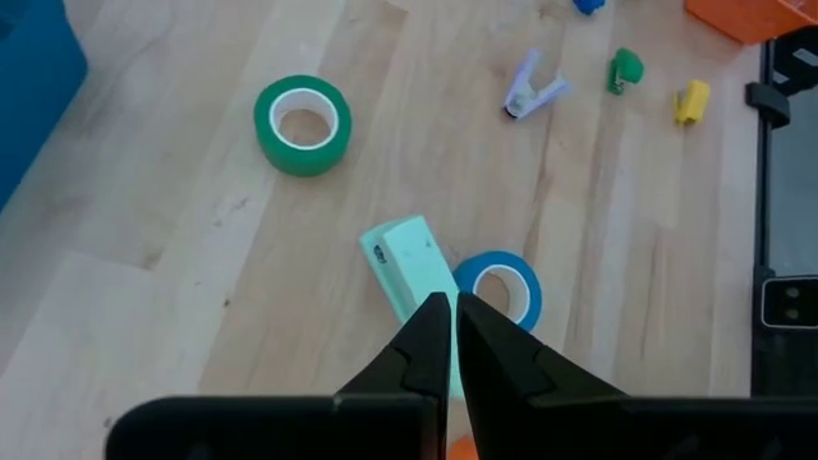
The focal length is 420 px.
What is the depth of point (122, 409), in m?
0.227
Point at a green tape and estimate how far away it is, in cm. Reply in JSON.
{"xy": [299, 91], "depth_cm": 26.9}
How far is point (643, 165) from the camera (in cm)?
36.6
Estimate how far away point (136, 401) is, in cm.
22.9
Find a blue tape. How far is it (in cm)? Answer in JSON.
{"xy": [501, 263], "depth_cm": 28.1}
